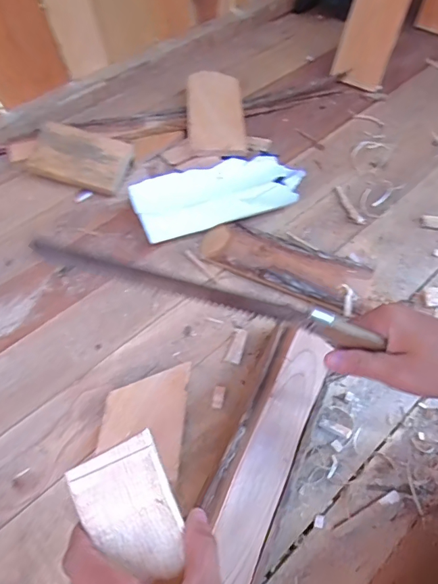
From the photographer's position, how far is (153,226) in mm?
629

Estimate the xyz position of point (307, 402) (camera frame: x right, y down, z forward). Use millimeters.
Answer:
(97, 122, 477)

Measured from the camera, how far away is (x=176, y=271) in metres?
0.626

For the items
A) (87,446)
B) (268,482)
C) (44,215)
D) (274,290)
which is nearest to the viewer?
(268,482)

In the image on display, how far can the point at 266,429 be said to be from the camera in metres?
0.444

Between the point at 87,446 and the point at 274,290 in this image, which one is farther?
the point at 274,290

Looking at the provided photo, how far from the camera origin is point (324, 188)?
71.3cm

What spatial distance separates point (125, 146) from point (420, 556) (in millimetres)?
678

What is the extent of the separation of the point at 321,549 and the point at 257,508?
0.091 m

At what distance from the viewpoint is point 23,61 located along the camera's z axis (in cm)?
74.2

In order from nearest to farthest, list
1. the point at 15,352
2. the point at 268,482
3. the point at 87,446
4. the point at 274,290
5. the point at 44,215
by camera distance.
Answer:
1. the point at 268,482
2. the point at 87,446
3. the point at 15,352
4. the point at 274,290
5. the point at 44,215

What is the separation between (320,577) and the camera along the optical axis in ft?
1.426

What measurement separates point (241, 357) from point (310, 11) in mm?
879

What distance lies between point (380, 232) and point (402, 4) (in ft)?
1.773

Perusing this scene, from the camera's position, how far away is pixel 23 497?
1.535ft

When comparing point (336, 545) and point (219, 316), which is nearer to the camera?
point (336, 545)

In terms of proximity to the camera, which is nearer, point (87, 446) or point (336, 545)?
point (336, 545)

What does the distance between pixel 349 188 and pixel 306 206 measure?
8.7 cm

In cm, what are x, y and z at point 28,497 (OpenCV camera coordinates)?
(-20.5, 22.1, 46.8)

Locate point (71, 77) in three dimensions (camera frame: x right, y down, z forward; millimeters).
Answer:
(-272, -395, 798)

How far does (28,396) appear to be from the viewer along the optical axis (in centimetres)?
52.9

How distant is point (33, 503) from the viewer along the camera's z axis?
18.27 inches

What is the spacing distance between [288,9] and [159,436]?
0.998 metres
